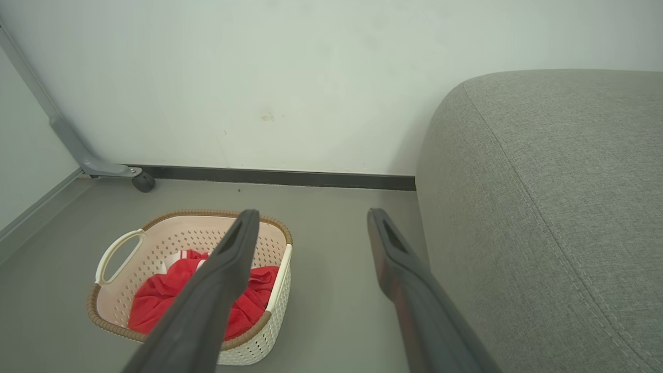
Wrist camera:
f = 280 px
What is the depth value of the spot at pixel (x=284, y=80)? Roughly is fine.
61 centimeters
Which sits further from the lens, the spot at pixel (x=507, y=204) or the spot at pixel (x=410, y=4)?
the spot at pixel (x=410, y=4)
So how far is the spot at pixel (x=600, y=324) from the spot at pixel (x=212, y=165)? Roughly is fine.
82 centimeters
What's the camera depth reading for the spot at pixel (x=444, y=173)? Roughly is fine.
41 centimeters
